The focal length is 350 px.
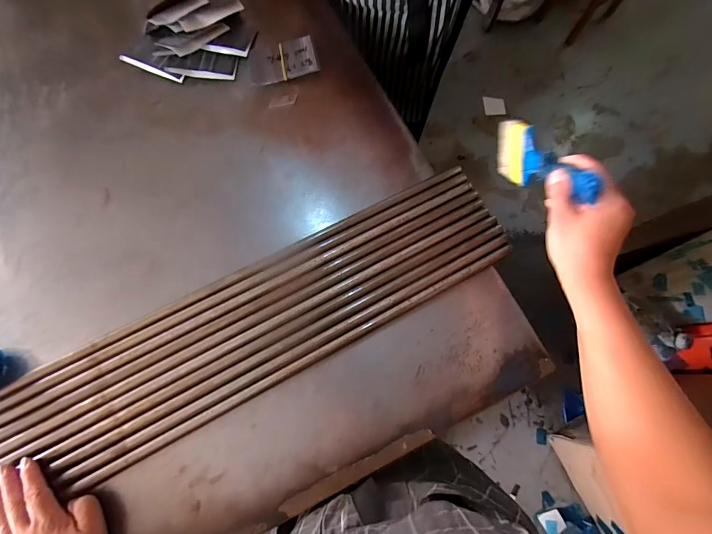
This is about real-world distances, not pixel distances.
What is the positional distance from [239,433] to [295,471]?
0.273 feet

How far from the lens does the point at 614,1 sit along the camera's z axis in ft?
5.629

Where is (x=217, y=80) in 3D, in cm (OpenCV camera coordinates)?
(-22.9, -30.8, 57.9)

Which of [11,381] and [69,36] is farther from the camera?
[69,36]

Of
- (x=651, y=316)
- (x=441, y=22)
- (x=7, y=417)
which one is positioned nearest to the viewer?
(x=7, y=417)

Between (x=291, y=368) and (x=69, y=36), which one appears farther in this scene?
(x=69, y=36)

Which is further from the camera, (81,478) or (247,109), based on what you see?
(247,109)

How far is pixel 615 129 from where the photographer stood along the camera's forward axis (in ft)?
5.193

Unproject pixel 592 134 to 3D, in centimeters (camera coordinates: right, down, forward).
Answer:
(108.4, -60.7, 160.7)

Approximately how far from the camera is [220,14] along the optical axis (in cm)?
58.9

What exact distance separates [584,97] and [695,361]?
1382 millimetres

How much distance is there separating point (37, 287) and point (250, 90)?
42.3cm

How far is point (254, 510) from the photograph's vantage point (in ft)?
1.355

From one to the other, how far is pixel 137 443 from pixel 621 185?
5.898 feet

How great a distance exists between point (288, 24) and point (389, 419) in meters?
0.653

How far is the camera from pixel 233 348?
0.453 m

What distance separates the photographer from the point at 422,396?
17.72 inches

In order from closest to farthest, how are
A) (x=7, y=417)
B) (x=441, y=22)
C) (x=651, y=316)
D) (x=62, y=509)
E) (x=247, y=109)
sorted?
(x=62, y=509) < (x=7, y=417) < (x=247, y=109) < (x=441, y=22) < (x=651, y=316)

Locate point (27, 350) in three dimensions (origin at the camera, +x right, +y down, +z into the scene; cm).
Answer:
(-43.7, 11.1, 46.6)

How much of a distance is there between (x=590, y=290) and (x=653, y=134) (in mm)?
1900

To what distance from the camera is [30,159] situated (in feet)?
1.737

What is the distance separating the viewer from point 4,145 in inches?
20.86

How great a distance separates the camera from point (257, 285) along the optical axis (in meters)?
0.471
